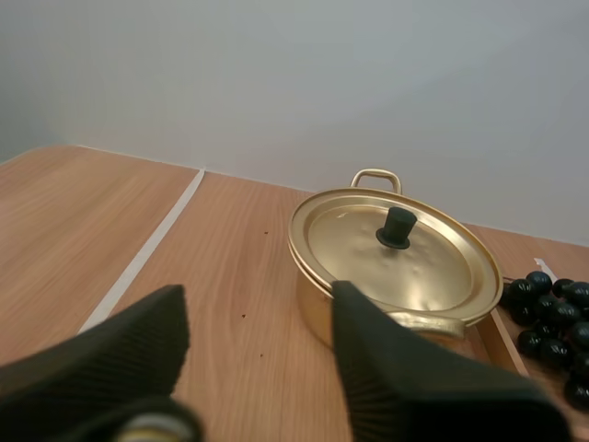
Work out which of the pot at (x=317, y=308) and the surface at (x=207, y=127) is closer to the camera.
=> The pot at (x=317, y=308).
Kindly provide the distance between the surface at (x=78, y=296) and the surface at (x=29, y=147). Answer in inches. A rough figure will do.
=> 14 inches.
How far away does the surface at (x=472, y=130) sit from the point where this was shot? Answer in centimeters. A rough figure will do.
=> 44 centimeters.
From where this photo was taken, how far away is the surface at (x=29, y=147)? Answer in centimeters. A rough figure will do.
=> 51 centimeters.
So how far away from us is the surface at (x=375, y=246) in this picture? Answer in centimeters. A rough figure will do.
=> 28 centimeters.
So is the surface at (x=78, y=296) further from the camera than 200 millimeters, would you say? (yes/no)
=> Yes.
